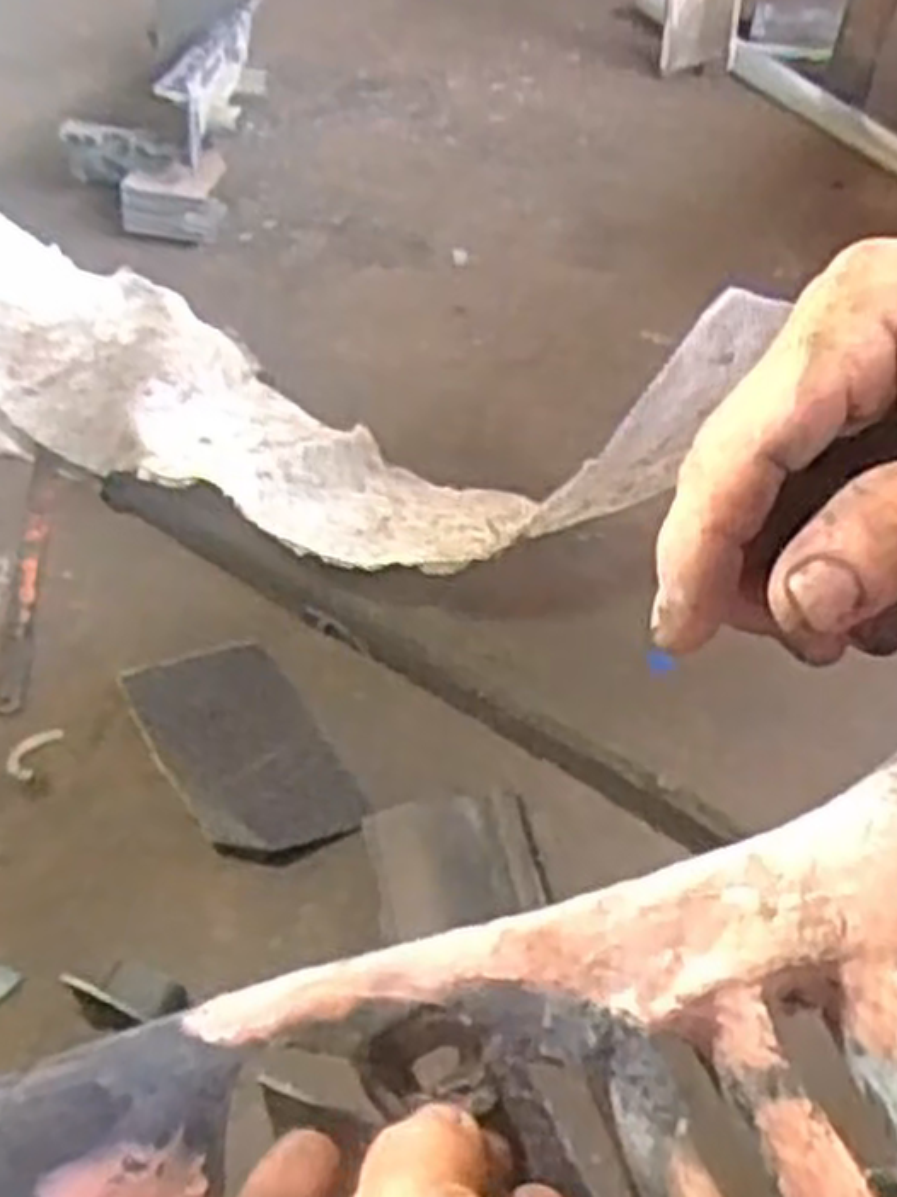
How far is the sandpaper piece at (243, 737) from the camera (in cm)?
58.4
